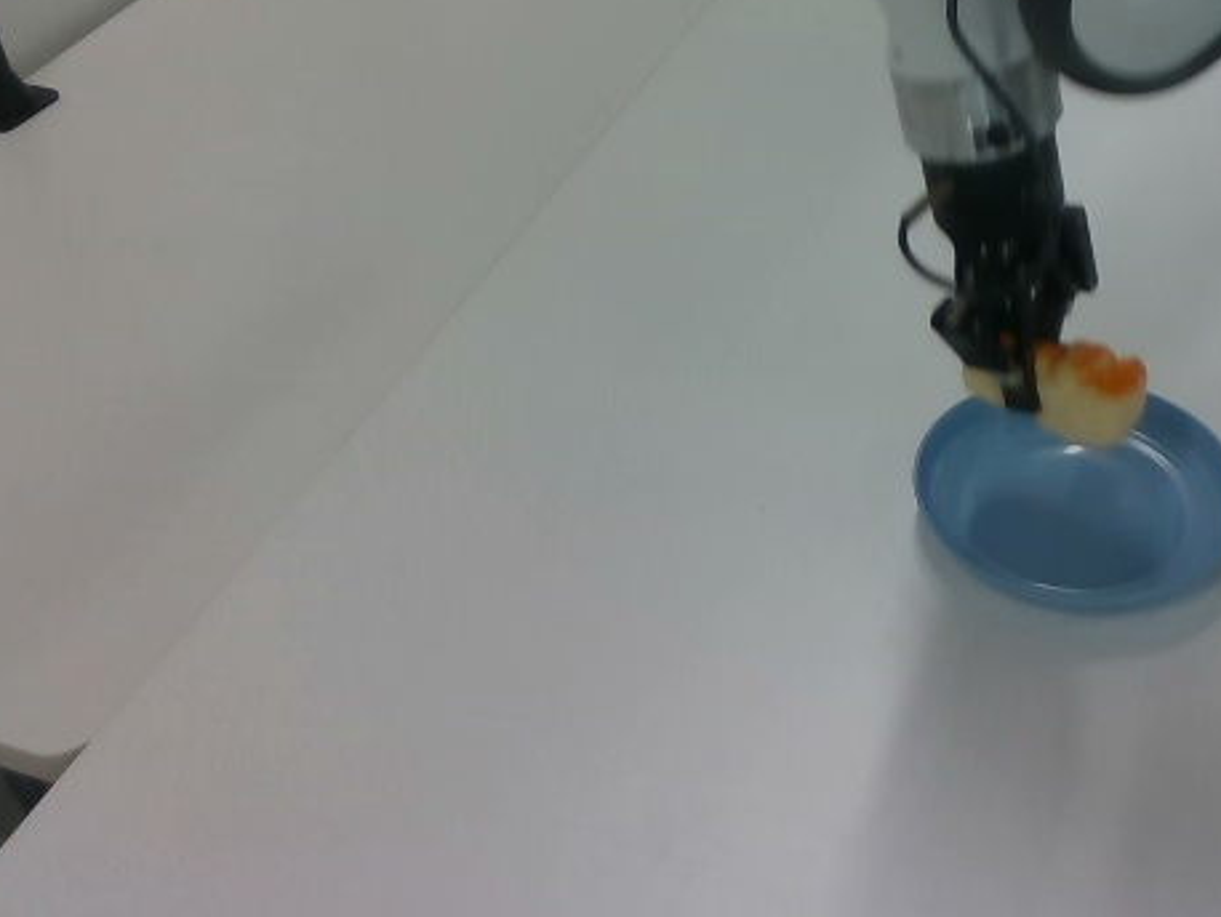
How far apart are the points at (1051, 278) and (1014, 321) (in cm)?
3.6
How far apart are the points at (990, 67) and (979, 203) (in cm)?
8.1
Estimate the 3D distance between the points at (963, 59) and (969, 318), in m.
0.15
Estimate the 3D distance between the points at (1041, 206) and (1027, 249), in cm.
4.9
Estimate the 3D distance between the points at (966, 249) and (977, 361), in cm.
7.3
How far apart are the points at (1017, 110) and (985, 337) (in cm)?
13.4
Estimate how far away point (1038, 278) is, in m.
0.93
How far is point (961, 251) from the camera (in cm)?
89.5
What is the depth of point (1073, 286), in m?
0.96
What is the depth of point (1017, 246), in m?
0.91
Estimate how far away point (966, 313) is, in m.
0.88
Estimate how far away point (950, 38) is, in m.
0.82
